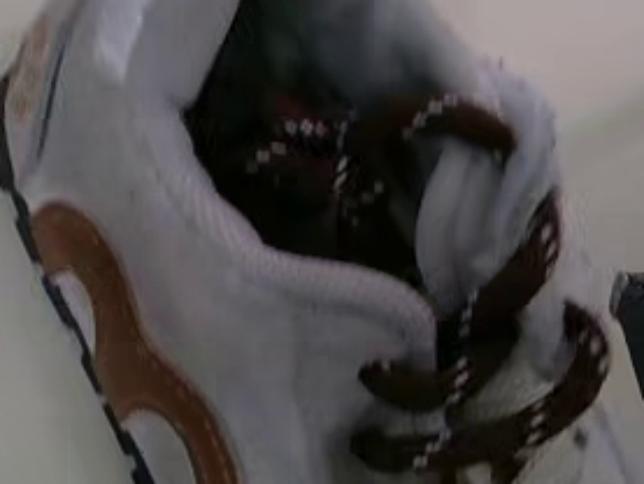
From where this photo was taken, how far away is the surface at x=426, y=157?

11.8 centimeters

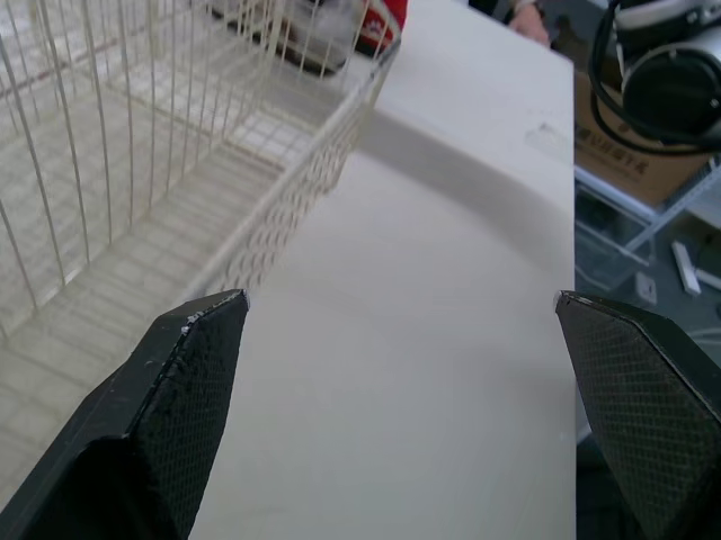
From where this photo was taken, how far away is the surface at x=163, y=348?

6.7 centimeters

